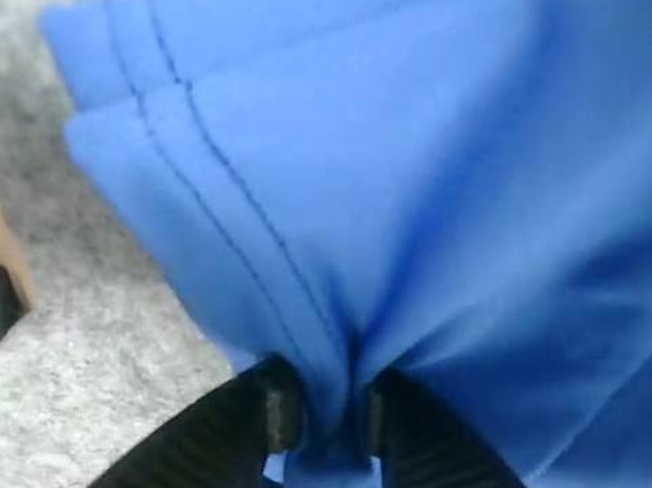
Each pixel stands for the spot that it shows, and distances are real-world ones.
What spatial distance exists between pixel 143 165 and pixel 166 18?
2.1cm

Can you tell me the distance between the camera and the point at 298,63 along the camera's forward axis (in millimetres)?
80

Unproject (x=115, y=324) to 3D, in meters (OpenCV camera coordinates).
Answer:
(-0.039, 0.015, 0.114)

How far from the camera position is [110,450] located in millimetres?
143

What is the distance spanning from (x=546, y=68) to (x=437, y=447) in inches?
2.30

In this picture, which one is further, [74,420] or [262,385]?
[74,420]

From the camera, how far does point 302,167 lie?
0.086 meters

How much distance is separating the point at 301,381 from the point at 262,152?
4.7 cm

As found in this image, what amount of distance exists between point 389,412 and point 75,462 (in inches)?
3.48

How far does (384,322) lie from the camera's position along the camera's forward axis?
0.337 feet

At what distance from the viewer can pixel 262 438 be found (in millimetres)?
109

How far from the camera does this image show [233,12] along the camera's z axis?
76 millimetres

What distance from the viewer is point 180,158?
0.089 meters

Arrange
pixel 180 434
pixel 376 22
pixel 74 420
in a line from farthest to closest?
1. pixel 74 420
2. pixel 180 434
3. pixel 376 22

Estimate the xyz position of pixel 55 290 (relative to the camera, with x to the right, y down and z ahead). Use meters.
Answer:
(-0.048, 0.008, 0.110)

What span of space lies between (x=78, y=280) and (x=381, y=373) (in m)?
0.056

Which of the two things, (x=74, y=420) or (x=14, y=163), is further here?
(x=74, y=420)

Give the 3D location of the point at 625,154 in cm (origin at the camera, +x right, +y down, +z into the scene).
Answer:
(4.0, -1.2, 8.1)

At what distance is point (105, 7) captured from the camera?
0.254 ft

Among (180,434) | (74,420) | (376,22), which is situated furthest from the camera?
(74,420)

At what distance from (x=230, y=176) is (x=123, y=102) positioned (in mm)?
17

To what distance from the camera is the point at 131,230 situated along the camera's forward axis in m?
0.098
